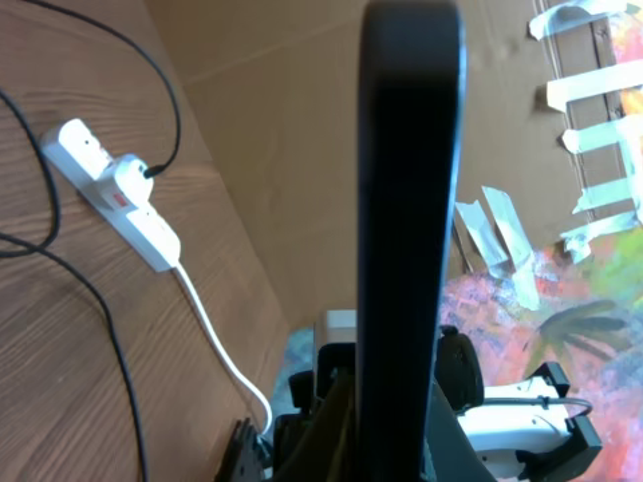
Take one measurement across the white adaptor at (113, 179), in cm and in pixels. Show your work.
True size ~ 19.8 cm
Edge pixels: (61, 125), (179, 248)
Size in the image = sqrt((179 - 61)**2 + (248 - 125)**2) = 170 px
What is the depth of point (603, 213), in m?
0.99
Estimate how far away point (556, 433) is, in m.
0.43
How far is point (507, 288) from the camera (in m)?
1.04
